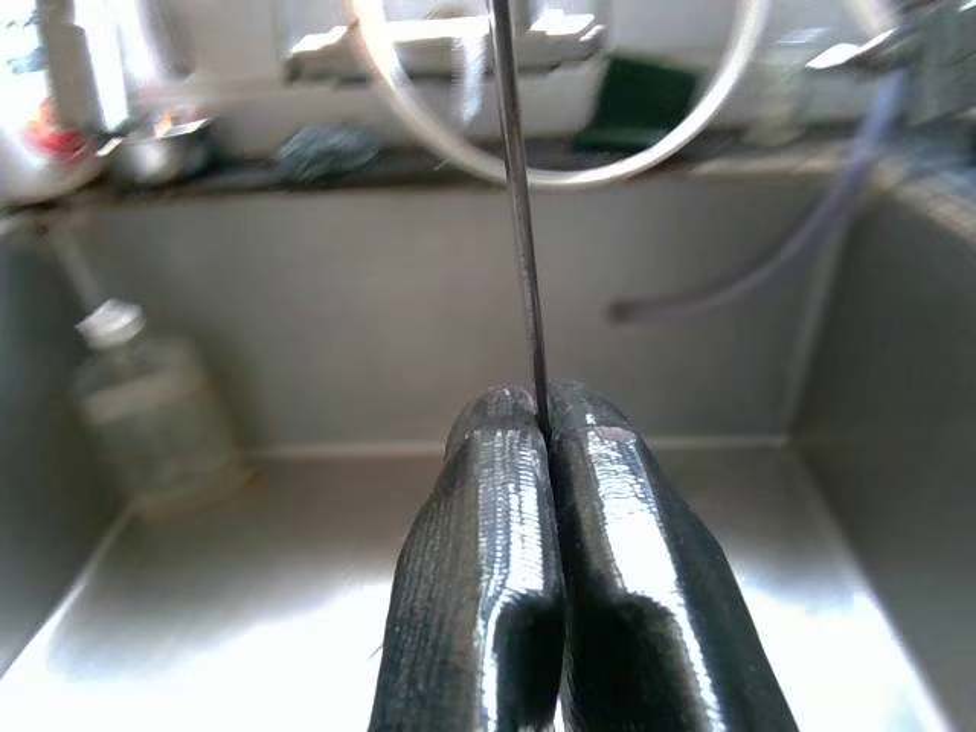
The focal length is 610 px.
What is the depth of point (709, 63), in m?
0.382
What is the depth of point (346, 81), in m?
0.364
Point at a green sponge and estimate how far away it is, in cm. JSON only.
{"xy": [645, 95], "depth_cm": 39.0}
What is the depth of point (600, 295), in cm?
42.0
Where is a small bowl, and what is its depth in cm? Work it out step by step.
Position in the image: (147, 159)
Opposite edges: (109, 165), (211, 147)
Apparent size = √((211 − 109)² + (165 − 147)²) = 104 px
Actual size ≈ 6.8 cm
Distance from the camera = focal length × actual size / apparent size = 610 × 6.8 / 104 = 39.9 cm
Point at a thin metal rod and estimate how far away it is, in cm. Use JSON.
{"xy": [504, 31], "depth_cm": 7.9}
